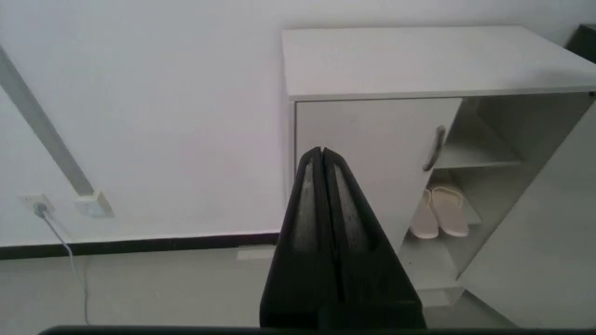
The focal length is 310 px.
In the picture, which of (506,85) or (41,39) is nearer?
(506,85)

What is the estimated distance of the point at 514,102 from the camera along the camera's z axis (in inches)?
25.16

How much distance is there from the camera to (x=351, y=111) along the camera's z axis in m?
0.41

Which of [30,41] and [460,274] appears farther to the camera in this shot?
[460,274]

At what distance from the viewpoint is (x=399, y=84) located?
16.37 inches

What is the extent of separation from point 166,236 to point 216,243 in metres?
0.17

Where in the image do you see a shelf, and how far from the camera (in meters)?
(480, 153), 0.645 meters

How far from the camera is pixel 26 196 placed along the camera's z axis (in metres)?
0.85

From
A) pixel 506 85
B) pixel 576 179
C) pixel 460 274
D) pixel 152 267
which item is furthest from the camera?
pixel 152 267

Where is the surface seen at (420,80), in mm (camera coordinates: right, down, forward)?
(174, -126, 424)

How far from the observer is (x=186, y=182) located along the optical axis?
33.80 inches

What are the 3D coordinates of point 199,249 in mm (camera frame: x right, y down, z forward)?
(-334, 277, 1066)

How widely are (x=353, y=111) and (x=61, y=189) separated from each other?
0.85m

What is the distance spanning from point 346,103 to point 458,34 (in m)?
0.34

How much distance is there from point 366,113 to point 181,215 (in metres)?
0.73

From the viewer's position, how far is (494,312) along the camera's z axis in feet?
3.13

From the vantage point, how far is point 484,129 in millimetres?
708

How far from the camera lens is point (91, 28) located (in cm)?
57.3
